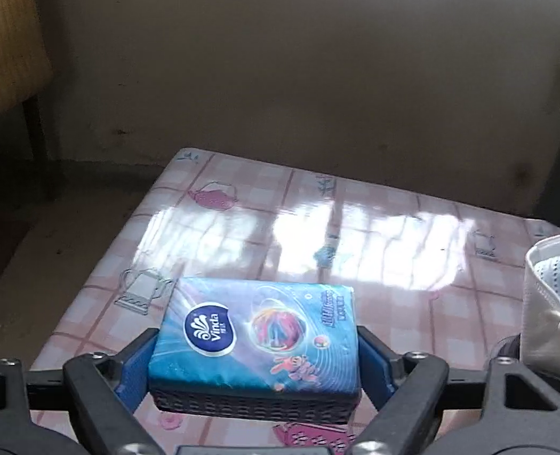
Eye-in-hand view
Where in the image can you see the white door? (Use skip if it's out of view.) skip
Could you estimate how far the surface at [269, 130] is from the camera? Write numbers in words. one hundred seven centimetres
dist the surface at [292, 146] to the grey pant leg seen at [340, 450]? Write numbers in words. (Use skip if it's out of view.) skip
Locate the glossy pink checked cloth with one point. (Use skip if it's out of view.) [312, 222]
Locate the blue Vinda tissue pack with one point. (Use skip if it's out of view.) [256, 337]
